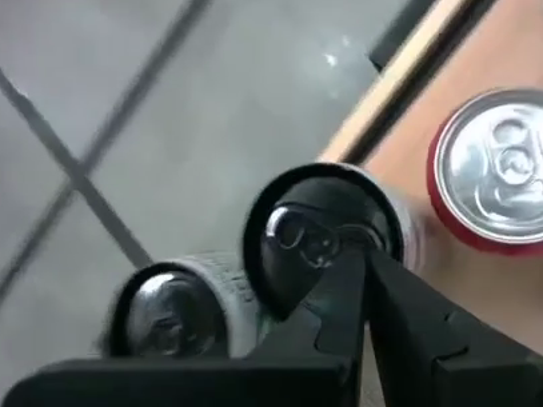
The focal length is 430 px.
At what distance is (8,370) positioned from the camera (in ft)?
5.984

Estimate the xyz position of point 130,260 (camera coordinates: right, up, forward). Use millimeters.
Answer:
(-477, -195, 1554)

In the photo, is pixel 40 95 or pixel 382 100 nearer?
pixel 382 100

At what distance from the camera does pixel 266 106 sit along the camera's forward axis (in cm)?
132.9

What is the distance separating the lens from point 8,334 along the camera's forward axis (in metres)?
1.836

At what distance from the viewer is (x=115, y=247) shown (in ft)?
5.211

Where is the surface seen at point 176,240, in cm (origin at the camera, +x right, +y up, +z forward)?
(-30.2, -12.1, 146.3)

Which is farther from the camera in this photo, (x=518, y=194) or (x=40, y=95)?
(x=40, y=95)

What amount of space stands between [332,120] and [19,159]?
4.433 ft

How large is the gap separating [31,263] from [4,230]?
211 mm

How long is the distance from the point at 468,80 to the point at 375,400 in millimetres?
200

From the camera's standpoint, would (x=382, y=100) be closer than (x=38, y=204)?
Yes

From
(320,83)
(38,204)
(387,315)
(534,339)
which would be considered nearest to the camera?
(387,315)

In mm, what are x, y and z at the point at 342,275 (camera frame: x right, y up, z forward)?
(15, -15, 88)

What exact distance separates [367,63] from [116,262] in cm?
107.8

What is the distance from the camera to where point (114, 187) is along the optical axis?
1.611 meters

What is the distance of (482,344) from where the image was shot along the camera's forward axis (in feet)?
0.190

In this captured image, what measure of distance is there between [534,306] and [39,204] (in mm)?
1878

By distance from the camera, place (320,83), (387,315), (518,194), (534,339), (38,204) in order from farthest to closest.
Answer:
1. (38,204)
2. (320,83)
3. (534,339)
4. (518,194)
5. (387,315)

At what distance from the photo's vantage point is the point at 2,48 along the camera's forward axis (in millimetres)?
1959

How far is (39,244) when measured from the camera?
1.780 meters

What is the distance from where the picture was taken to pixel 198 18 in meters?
1.474

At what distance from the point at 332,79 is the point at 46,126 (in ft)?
3.940
